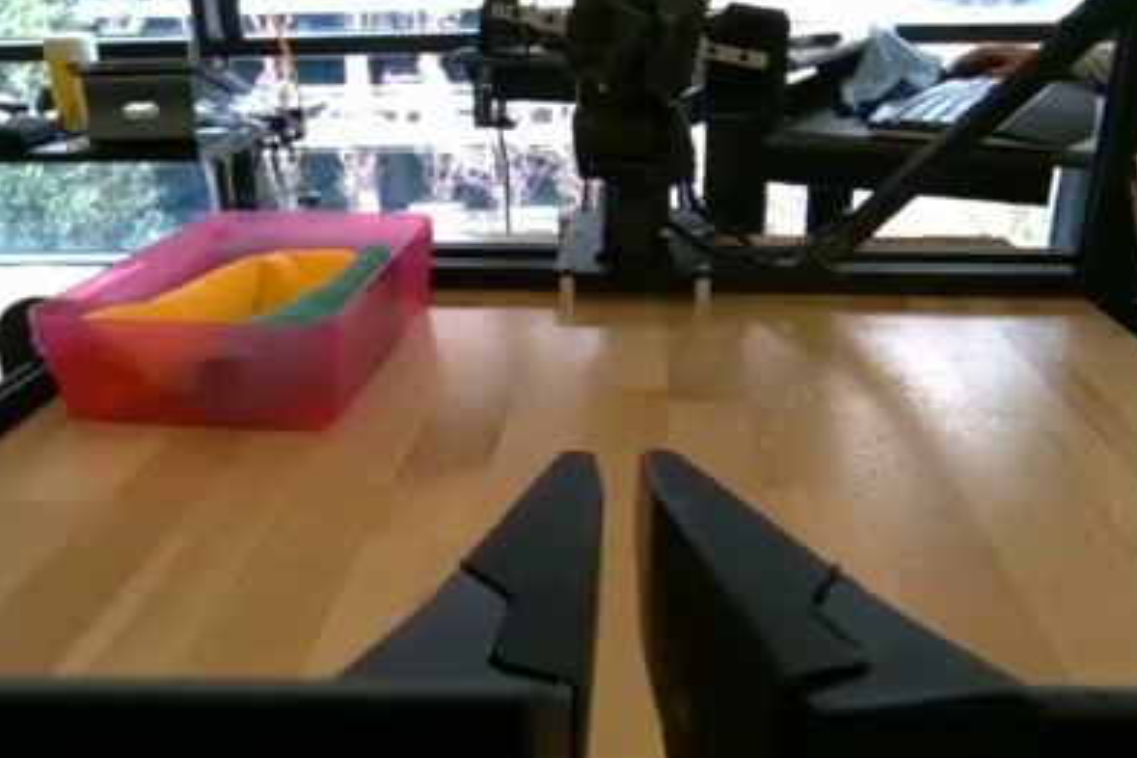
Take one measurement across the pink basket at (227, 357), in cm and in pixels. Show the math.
True size ≈ 26.9 cm
Edge pixels: (33, 321), (426, 321)
Apparent size = 426 − 33 = 393 px
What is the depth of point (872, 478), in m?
0.474
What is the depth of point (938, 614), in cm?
37.1
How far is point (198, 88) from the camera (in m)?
2.155
